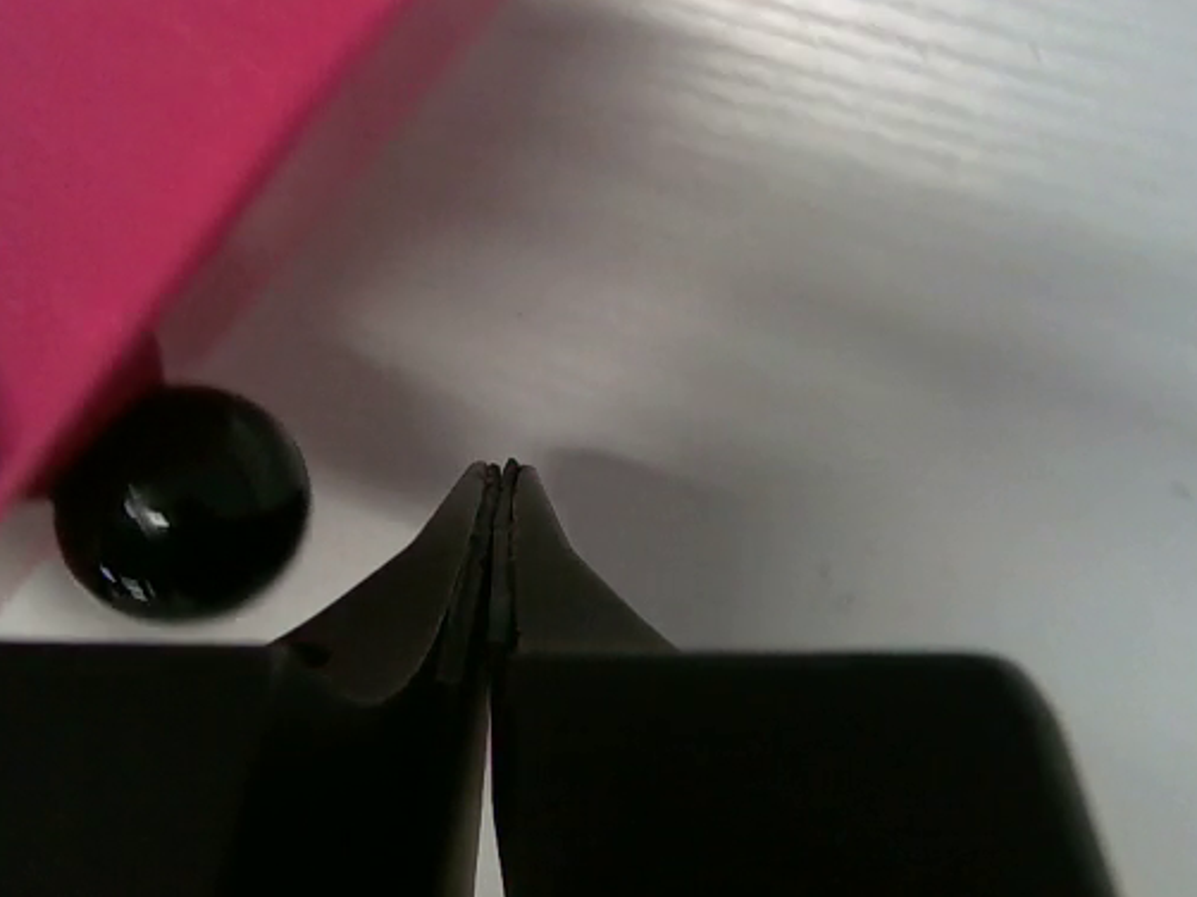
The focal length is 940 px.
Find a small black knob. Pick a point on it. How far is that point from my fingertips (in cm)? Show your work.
Where the fingertips would meet: pixel (502, 488), depth ≈ 14.9 cm
Small black knob: pixel (184, 511), depth ≈ 12.5 cm
Forward = object depth − fingertip depth = 12.5 − 14.9 = -2.4 cm
Right of the fingertips ≈ -4.2 cm
Down from the fingertips ≈ 0.1 cm
Total distance = √(forward² + right² + down²) = √((-2.4)² + (-4.2)² + 0.1²) = 4.8 cm
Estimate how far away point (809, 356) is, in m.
0.160
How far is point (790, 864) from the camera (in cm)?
2.9
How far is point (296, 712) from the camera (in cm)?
3.8
